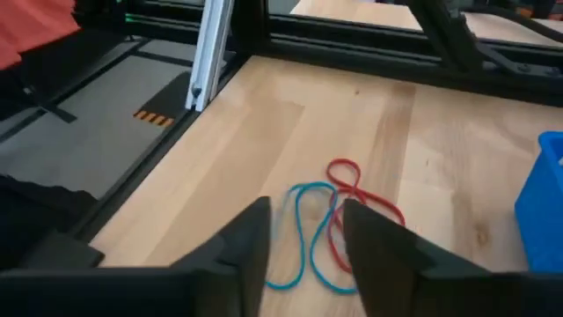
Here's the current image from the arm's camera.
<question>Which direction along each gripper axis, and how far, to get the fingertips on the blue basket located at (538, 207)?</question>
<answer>Right: 0.127 m, down: 0.022 m and forward: 0.038 m.</answer>
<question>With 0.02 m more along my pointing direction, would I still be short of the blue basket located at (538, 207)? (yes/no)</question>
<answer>Yes.</answer>
